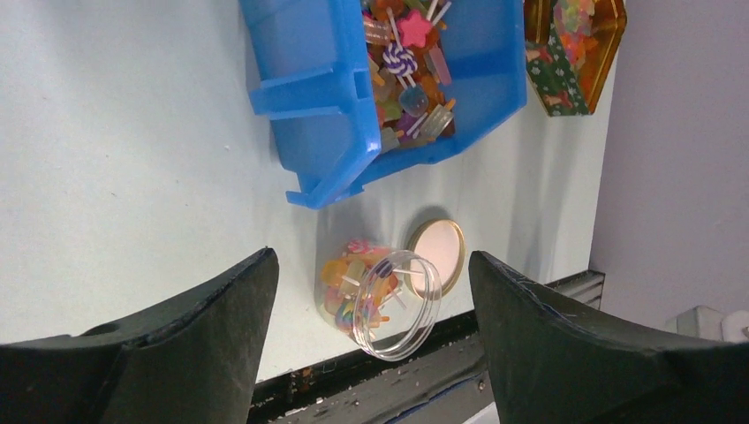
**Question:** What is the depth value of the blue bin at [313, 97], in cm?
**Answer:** About 18.9 centimeters from the camera.

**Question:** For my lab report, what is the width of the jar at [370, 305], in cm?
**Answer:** Best guess: 10.7 centimeters.

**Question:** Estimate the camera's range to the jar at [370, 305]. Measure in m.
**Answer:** Its depth is about 0.289 meters.

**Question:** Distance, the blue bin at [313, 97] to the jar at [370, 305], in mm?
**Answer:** Just about 164 millimeters.

